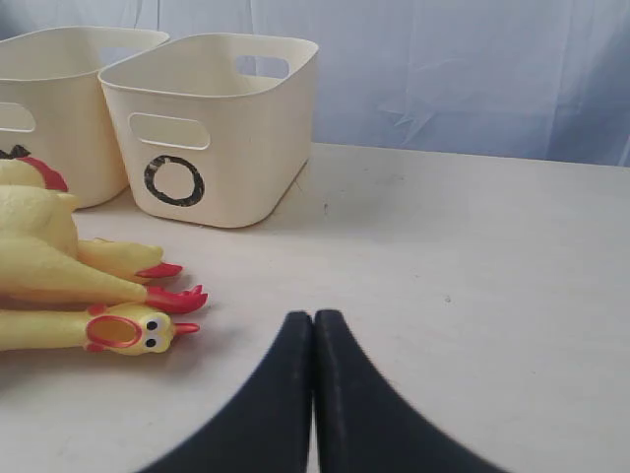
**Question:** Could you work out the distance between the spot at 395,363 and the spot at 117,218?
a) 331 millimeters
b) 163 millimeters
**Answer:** a)

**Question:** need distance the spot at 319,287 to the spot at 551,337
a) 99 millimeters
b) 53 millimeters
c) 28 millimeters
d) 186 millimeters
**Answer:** d)

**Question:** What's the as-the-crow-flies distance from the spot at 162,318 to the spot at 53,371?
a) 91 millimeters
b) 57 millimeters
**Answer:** a)

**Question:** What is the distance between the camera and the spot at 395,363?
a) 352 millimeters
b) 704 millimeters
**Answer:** a)

